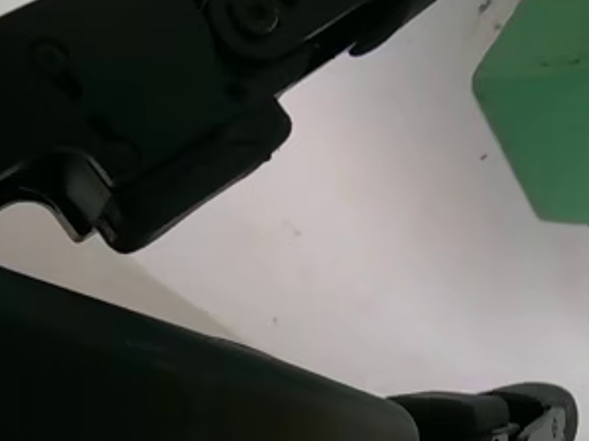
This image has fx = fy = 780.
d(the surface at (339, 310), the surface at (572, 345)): 17 centimetres
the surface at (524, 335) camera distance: 36 centimetres
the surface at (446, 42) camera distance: 23 centimetres
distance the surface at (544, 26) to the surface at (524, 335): 22 centimetres
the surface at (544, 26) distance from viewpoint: 16 centimetres
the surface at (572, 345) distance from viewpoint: 34 centimetres
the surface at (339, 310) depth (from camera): 48 centimetres
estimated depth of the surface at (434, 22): 23 centimetres
